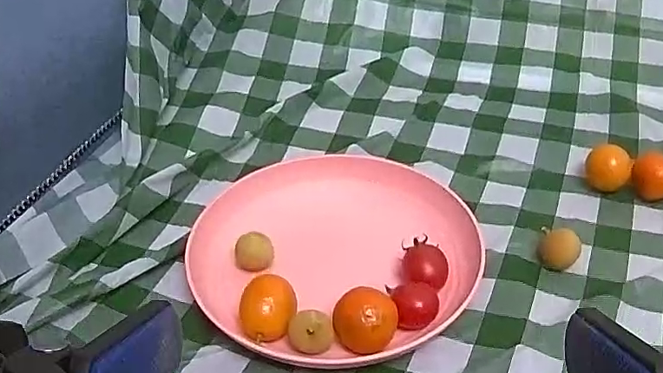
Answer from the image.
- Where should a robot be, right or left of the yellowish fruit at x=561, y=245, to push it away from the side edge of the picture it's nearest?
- right
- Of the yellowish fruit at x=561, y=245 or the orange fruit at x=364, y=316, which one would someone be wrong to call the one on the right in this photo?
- the orange fruit
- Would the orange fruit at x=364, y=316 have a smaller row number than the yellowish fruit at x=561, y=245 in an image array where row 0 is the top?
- no
